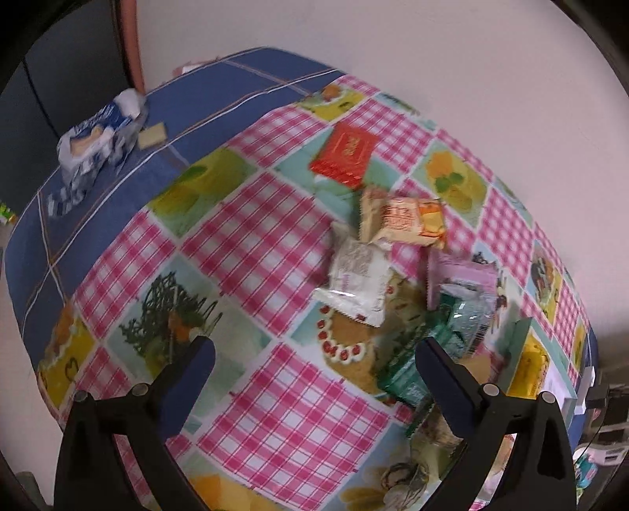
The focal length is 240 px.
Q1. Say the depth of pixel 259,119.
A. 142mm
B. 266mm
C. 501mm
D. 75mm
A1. B

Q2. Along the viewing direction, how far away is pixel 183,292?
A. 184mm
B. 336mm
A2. A

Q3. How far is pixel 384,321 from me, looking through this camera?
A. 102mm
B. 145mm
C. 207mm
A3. C

